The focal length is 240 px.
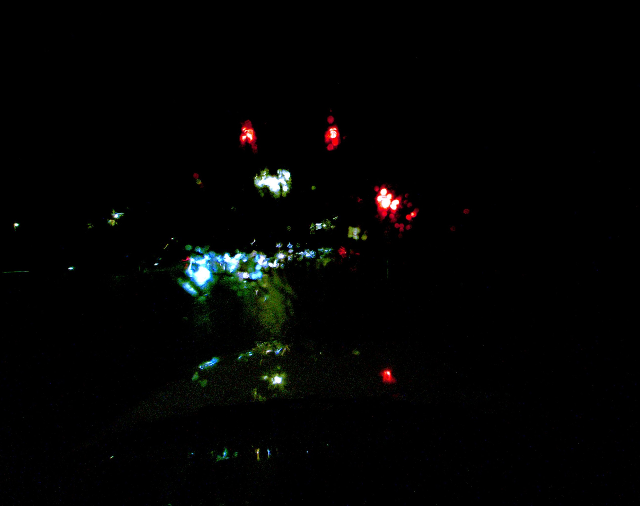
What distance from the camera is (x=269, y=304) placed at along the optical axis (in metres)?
7.20

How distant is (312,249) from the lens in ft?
232

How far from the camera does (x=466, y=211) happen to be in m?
5.17

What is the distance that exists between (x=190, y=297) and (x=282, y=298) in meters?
3.25

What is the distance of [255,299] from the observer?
779 cm

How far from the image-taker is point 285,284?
37.3 feet

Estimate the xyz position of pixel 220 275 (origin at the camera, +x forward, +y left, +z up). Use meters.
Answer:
(18.92, 8.23, -1.88)

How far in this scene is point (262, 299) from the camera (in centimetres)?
803

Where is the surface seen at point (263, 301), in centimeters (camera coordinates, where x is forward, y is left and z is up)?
(757, 191, -156)

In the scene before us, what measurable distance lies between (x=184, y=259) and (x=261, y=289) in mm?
31552

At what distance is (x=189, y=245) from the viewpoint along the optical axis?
31.9m

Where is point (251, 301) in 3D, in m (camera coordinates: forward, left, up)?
(7.58, 2.31, -1.56)

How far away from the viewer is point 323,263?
70721mm

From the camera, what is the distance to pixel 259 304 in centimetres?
716
